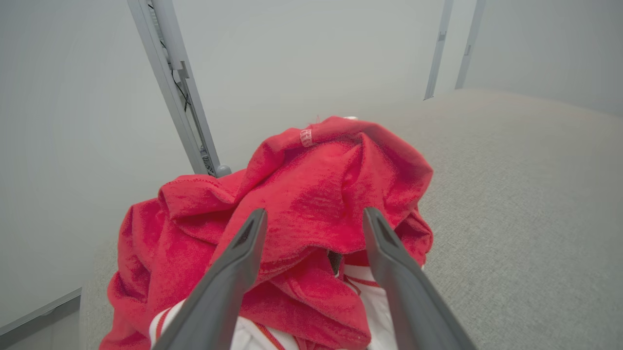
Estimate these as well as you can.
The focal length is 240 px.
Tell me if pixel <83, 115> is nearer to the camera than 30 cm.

No

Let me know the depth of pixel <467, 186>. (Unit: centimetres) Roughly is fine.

26 cm

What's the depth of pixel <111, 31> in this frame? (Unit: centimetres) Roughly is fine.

39 cm

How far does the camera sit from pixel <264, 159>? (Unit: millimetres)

133 mm

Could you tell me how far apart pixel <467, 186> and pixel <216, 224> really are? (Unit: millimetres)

260 mm

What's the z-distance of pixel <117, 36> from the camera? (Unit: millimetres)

403 mm

